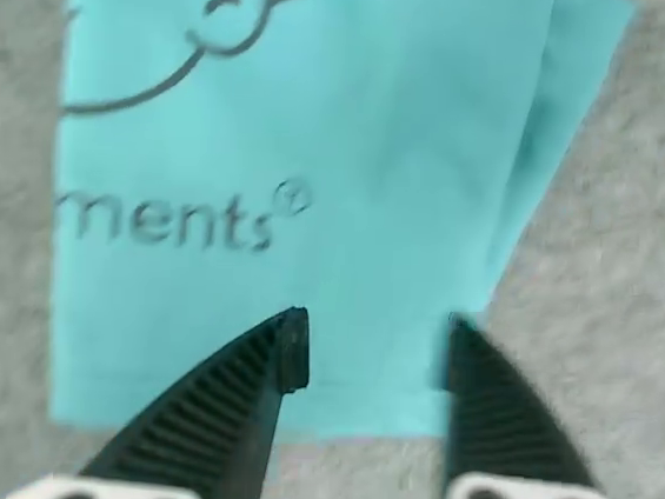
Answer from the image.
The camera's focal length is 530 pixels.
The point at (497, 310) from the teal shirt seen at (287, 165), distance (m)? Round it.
0.10 m.
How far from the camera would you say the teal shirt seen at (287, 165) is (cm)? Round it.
18 cm.
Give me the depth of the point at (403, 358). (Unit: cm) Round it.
21 cm.
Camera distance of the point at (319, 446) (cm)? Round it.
22 cm.
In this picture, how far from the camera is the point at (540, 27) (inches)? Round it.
7 in.
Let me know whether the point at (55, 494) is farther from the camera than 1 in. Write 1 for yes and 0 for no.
1
